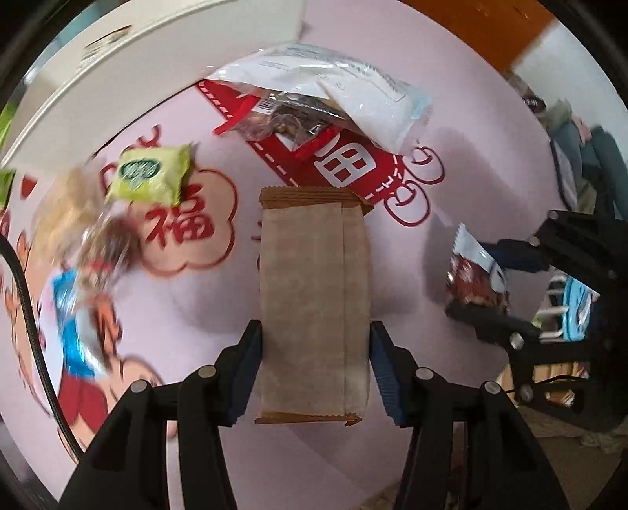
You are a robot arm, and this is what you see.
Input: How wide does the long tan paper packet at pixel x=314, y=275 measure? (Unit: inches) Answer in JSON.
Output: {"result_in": 2.1}
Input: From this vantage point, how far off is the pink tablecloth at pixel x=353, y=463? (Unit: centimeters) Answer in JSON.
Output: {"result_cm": 13.0}
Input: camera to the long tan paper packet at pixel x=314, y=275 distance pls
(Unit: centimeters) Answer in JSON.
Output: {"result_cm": 11.5}
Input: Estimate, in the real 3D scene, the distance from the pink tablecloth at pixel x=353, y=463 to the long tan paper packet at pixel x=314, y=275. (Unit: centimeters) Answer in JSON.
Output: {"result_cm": 14.3}
